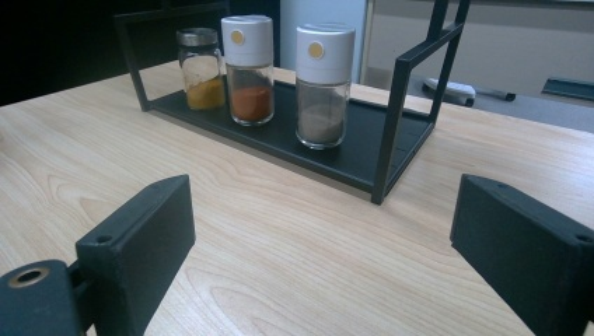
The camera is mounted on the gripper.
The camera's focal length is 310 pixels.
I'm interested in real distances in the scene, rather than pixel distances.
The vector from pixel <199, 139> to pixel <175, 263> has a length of 39.3 centimeters.
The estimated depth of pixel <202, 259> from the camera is 26.8 centimeters.
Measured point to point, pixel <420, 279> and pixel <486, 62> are 149.8 centimeters apart.
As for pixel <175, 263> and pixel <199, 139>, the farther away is pixel <199, 139>.
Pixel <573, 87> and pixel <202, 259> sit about 163.0 centimeters from each other.
